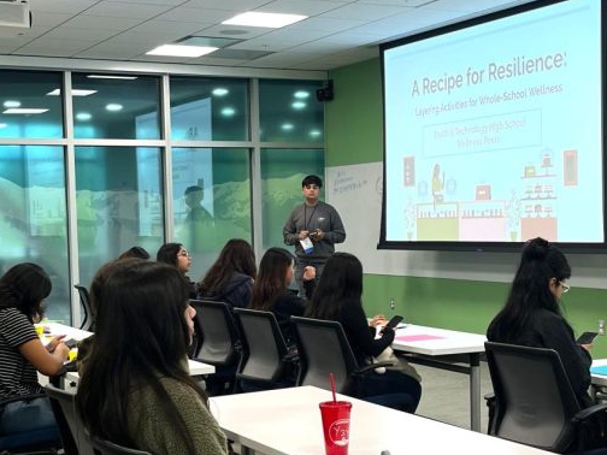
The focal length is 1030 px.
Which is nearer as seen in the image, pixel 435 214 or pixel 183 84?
pixel 435 214

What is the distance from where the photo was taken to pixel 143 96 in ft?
36.6

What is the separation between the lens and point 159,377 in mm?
2328

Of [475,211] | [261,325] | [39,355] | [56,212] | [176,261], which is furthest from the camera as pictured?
[56,212]

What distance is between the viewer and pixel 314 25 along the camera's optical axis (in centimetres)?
916

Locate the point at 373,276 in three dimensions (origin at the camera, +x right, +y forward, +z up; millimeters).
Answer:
(771, 11313, -543)

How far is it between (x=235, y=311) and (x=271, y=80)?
6.47 meters

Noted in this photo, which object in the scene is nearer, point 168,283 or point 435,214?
point 168,283

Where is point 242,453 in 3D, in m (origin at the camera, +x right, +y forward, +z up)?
(-0.27, 4.56, -1.02)

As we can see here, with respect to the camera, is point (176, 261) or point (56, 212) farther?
point (56, 212)

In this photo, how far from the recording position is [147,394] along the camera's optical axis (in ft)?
7.58

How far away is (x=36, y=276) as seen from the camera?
4623mm

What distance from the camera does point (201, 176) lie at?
37.6 feet

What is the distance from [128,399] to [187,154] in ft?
30.2

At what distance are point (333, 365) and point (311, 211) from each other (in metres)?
5.13

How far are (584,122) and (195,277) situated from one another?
5356 millimetres

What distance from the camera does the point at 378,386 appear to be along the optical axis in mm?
5187

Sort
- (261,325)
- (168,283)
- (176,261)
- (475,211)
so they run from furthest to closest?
(475,211) > (176,261) > (261,325) > (168,283)

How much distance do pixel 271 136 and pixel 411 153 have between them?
100 inches

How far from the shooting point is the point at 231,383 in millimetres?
6176

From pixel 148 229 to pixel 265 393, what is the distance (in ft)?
24.5

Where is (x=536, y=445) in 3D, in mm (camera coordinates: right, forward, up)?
(855, 3764, -805)

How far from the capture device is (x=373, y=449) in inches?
113
